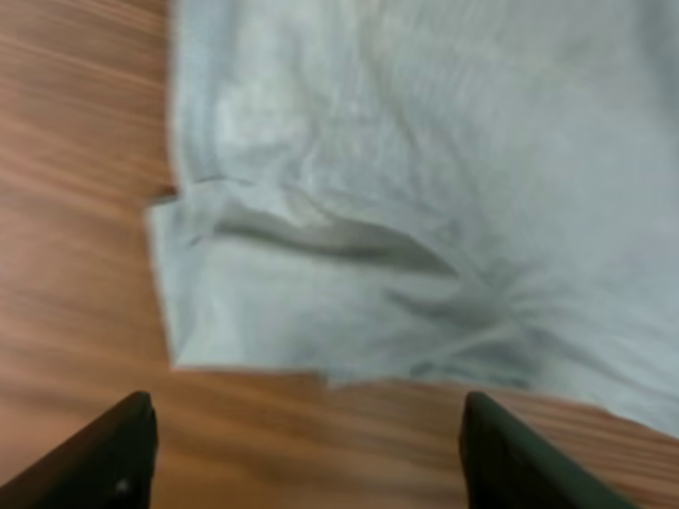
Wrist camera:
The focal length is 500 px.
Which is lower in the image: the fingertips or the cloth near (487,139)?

the fingertips

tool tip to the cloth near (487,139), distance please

about 16.0 centimetres

